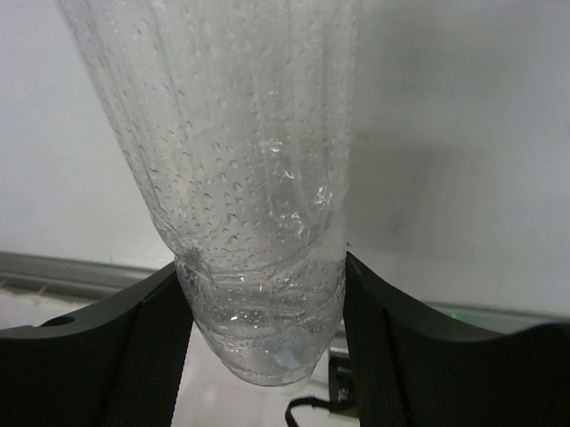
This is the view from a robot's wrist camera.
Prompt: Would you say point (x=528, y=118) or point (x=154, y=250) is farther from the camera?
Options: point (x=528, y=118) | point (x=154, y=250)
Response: point (x=154, y=250)

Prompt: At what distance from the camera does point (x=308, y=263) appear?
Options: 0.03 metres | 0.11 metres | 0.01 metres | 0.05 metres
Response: 0.11 metres

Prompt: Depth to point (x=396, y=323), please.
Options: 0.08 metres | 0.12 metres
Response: 0.08 metres

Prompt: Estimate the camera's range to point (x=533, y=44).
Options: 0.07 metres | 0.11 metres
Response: 0.11 metres

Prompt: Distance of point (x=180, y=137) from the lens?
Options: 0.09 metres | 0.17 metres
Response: 0.09 metres

